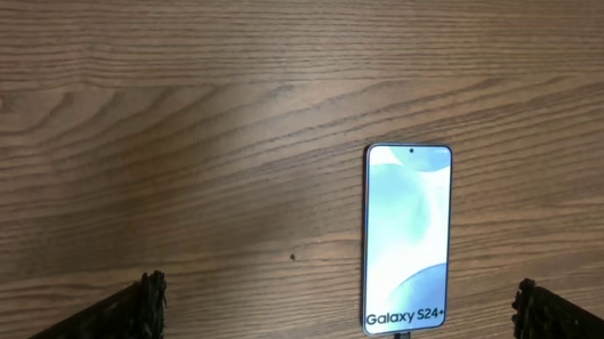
Q1. Can you estimate how long the phone is in metres? No need to be exact. Answer in a sentence.
A1. I'd say 0.16 metres.

